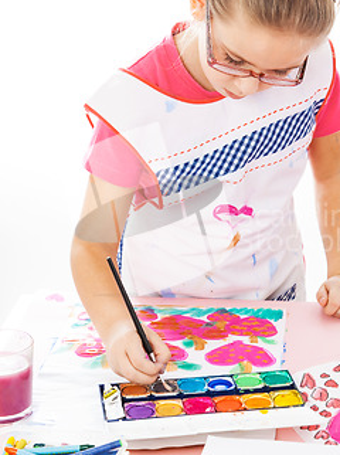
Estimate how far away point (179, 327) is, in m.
0.951
